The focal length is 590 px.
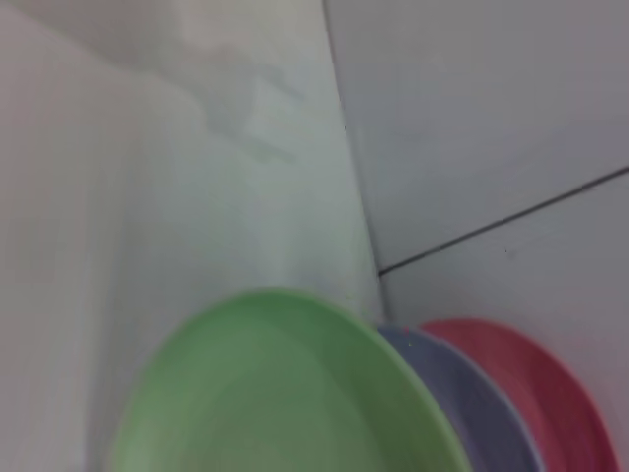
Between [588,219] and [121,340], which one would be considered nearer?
[121,340]

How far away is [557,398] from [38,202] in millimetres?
326

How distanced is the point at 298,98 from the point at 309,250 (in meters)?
0.162

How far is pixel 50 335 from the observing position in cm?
29.8

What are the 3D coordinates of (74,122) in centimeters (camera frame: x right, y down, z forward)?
(-14.5, -6.8, 35.3)

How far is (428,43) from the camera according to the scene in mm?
521

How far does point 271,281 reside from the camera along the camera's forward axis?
43.8 cm

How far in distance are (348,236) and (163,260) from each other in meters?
0.209

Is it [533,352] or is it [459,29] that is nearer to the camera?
[533,352]

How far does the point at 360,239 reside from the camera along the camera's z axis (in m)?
0.547

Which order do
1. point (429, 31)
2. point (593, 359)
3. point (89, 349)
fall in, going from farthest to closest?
point (429, 31)
point (593, 359)
point (89, 349)

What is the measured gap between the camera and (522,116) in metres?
0.442

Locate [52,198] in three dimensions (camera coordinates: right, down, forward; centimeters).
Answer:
(-14.5, -2.1, 32.4)

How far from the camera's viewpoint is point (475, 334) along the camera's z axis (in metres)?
0.417

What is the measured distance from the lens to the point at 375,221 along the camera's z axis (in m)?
0.555

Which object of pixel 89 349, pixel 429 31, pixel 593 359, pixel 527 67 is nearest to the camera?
pixel 89 349

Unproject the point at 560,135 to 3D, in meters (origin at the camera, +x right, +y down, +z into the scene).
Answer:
(0.167, -0.071, 0.418)

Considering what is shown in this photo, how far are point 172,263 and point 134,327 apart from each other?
2.03 inches

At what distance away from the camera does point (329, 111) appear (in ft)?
1.922

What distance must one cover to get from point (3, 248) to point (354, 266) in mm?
292

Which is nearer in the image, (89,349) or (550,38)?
(89,349)

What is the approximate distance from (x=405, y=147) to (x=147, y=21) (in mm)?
235

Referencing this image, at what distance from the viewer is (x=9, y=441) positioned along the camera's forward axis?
269 mm
